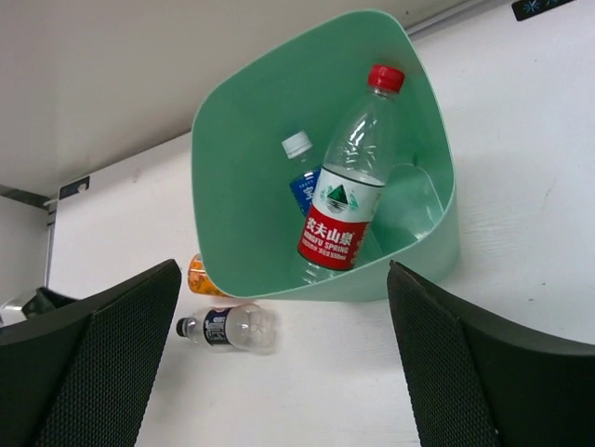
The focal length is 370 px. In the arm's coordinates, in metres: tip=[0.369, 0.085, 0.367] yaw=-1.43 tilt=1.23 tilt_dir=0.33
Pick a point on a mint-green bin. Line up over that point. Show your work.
Mint-green bin: at (251, 168)
Spot straight below the gripper: (422, 318)
Error right in the picture ≈ -0.133 m
Error up in the picture ≈ 0.148 m
Picture right, in the arm's axes = (cos(yaw), sin(yaw)) = (cos(-1.43), sin(-1.43)) = (0.140, -0.990)
Picture up, in the arm's axes = (-sin(yaw), cos(yaw)) = (0.990, 0.140)
Move = error right × picture right + error up × picture up = -0.133 × (0.140, -0.990) + 0.148 × (0.990, 0.140) = (0.128, 0.152) m
New position = tip + move = (0.369, 0.085) + (0.128, 0.152) = (0.497, 0.237) m
Length of the move = √(0.128² + 0.152²) = 0.199 m
Already lined up (within 0.02 m)? 0.199 ≥ 0.02, so no
